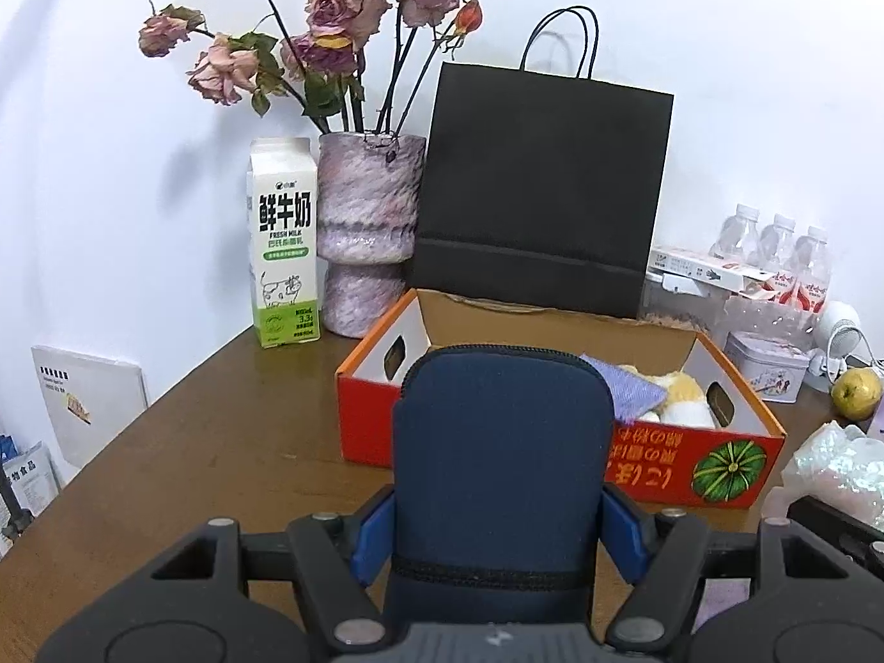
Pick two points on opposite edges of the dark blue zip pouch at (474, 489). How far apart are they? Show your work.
Real size ≈ 6.0 cm
Endpoints: (394, 486), (600, 496)
Size in the image = √((600 - 394)² + (496 - 486)²) = 206 px
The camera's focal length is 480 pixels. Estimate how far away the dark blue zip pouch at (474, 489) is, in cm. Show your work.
Distance = focal length · real size / size in the image = 480 · 6.0 / 206 = 14.0 cm
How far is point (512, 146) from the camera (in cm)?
45.1
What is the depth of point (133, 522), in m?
0.234
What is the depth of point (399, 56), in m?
0.380
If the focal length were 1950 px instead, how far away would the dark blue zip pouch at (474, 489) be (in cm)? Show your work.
Distance = focal length · real size / size in the image = 1950 · 6.0 / 206 = 56.8 cm
